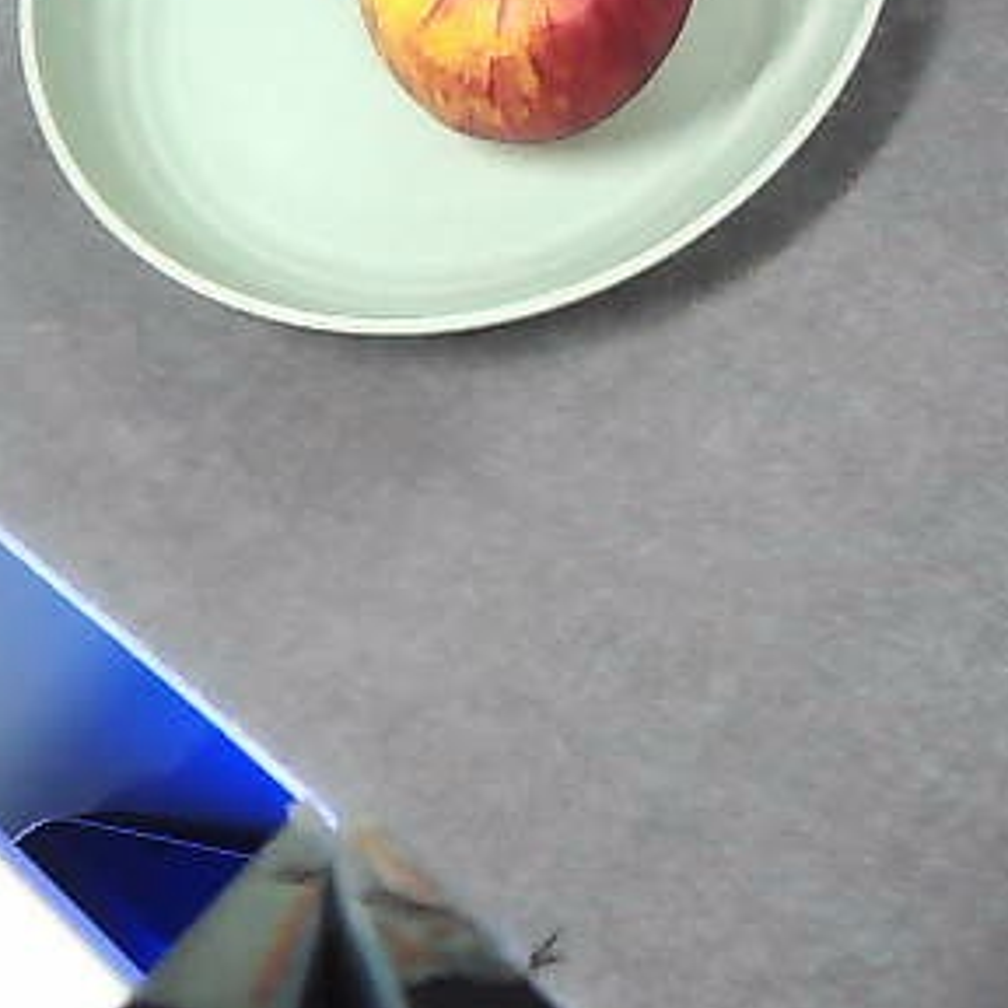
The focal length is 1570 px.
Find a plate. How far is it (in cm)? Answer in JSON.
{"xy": [239, 71], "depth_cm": 38.9}
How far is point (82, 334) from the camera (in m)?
0.378
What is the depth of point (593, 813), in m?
0.315
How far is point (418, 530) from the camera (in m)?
0.343
